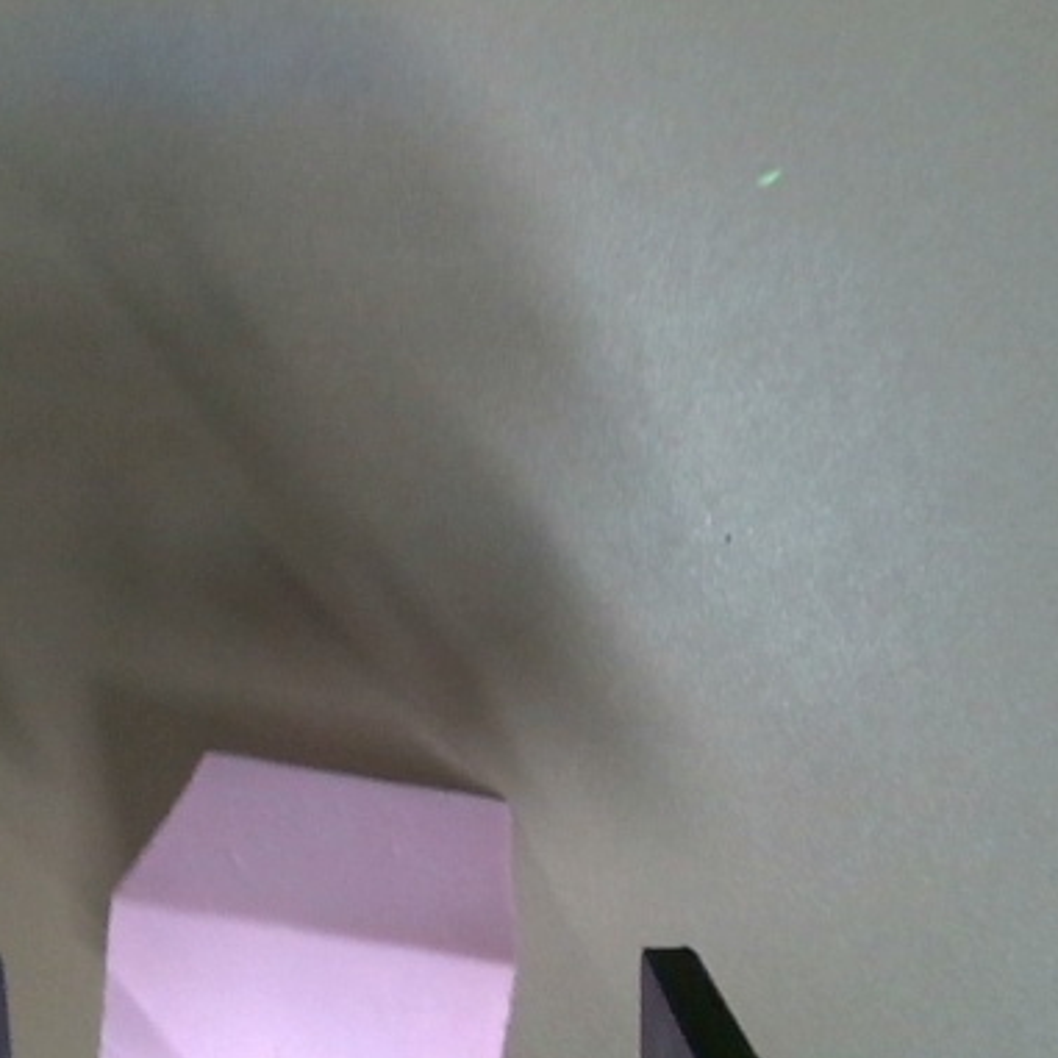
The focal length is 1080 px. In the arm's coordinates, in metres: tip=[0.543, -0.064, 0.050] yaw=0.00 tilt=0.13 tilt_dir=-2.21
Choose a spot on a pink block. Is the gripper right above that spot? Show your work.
Pink block: at (306, 1012)
Where the gripper would land: (327, 964)
Offset right in the image ~ -0.002 m
Offset up in the image ~ -0.005 m
Image right, in the arm's axes = (cos(yaw), sin(yaw)) = (cos(0.00), sin(0.00)) = (1.000, 0.000)
Image up, in the arm's axes = (-sin(yaw), cos(yaw)) = (0.000, 1.000)
Move = offset right * image right + offset up * image up = -0.002 * (1.000, 0.000) + (-0.005) * (0.000, 1.000) = (-0.002, -0.005) m
Goal = tip + move = (0.543, -0.064) + (-0.002, -0.005) = (0.541, -0.069) m
Length of the move = sqrt((-0.002)**2 + (-0.005)**2) = 0.005 m
Lined up (within 0.02 m)? 0.005 < 0.02, so yes
